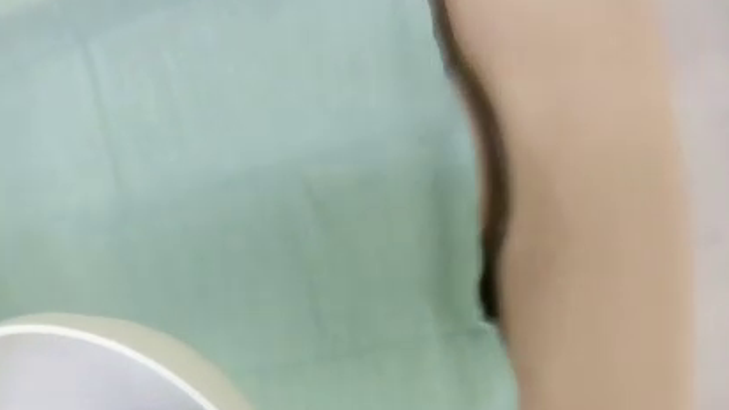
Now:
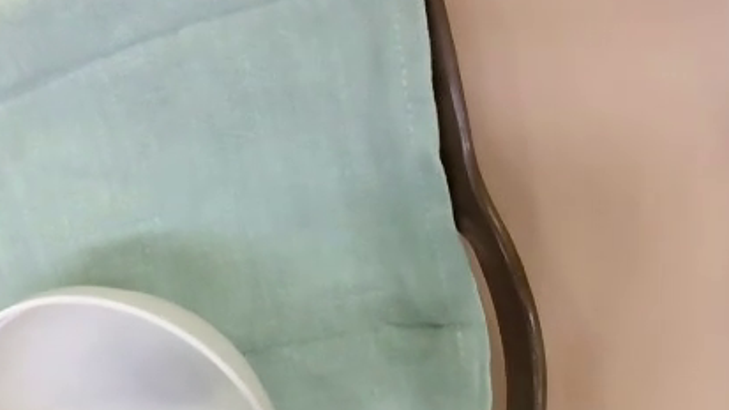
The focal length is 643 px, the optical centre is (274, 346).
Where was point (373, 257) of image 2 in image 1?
[401, 106]
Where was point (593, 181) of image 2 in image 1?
[535, 62]
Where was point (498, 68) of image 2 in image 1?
out of view
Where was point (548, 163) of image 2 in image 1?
[506, 51]
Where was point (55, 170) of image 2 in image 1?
[199, 56]
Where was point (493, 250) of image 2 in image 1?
[472, 89]
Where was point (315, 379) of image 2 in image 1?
[366, 188]
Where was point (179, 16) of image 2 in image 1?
out of view
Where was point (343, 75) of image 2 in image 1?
out of view
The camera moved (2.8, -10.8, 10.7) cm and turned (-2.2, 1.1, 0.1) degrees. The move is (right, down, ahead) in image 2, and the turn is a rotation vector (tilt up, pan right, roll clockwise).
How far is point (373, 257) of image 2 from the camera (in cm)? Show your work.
Same point in image 1: (401, 106)
Lens distortion: too large to triangulate
Estimated depth: about 20.2 cm
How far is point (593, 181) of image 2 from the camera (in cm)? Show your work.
Same point in image 1: (535, 62)
Lens distortion: too large to triangulate
Estimated depth: about 18.6 cm
